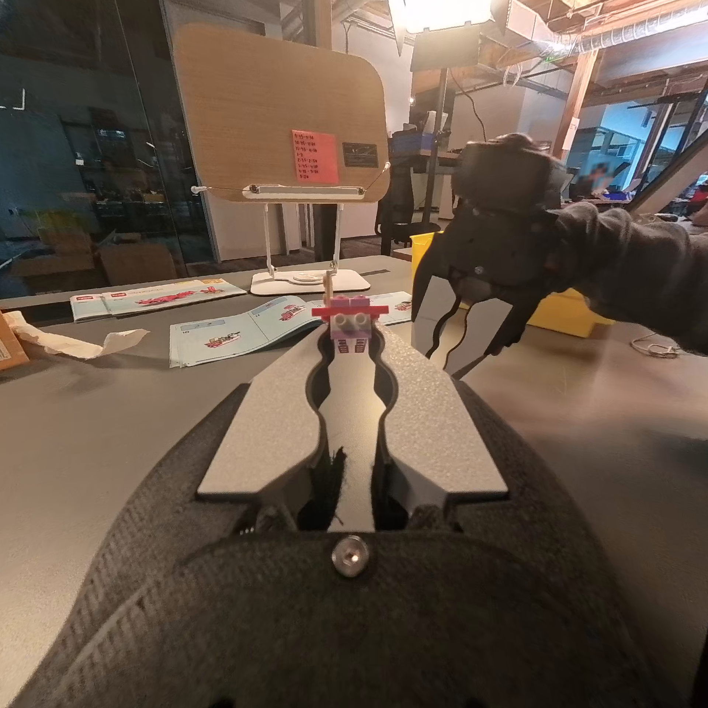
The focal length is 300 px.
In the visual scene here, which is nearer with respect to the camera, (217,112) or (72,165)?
(217,112)

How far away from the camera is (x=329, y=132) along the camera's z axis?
1.720 feet

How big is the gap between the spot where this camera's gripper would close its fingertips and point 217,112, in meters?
0.509

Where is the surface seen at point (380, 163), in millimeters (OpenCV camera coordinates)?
(51, -366, 571)

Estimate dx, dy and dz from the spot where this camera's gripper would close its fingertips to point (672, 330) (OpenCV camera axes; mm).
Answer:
(275, -5, 105)

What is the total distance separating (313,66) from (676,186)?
40.53 inches

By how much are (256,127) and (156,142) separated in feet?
12.874

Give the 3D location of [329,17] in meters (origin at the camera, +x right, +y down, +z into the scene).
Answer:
(-0.199, -2.692, 2.379)

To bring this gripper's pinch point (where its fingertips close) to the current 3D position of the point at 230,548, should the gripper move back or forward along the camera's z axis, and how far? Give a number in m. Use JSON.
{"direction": "back", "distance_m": 0.101}

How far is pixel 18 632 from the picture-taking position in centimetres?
12.5

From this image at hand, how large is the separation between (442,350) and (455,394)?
0.286 metres

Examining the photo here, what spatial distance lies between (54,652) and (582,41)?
7044 mm

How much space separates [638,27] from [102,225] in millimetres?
7105

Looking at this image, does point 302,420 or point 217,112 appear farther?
point 217,112

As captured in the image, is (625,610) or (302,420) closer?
(302,420)

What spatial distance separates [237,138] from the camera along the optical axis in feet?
1.535

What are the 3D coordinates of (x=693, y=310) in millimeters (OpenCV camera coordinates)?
(272, -35, 238)

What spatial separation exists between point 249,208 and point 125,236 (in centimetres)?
143.5

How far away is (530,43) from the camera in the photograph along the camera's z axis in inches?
163.38

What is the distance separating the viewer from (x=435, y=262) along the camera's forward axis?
0.235 meters

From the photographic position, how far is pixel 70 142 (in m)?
3.216

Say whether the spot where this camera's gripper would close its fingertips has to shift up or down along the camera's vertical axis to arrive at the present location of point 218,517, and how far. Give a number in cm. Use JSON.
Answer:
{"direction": "down", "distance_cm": 4.8}

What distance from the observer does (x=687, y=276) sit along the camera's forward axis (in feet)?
0.751

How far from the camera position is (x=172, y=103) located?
3122 mm

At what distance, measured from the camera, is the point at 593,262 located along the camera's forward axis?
24.4cm

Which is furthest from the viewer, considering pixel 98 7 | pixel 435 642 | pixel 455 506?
pixel 98 7

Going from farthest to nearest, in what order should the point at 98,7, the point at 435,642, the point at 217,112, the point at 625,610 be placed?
the point at 98,7
the point at 217,112
the point at 625,610
the point at 435,642
